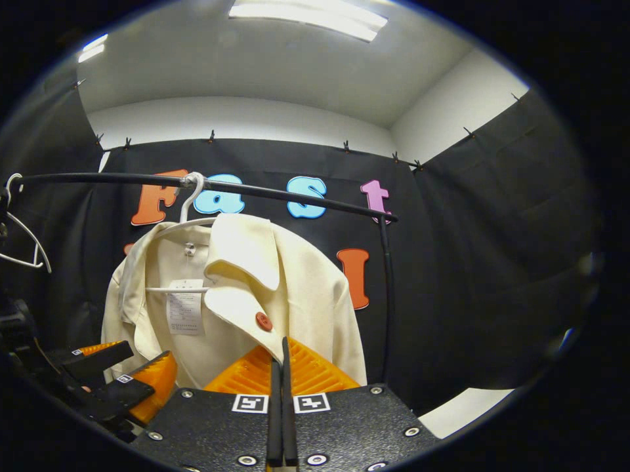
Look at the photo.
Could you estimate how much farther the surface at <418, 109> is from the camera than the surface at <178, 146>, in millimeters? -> Approx. 674 mm.
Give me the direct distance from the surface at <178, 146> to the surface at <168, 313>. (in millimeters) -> Approx. 1125 mm.
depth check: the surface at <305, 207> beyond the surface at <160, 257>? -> Yes.
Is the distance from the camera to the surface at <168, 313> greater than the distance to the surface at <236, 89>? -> No.
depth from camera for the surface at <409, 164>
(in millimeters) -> Approx. 1371 mm.
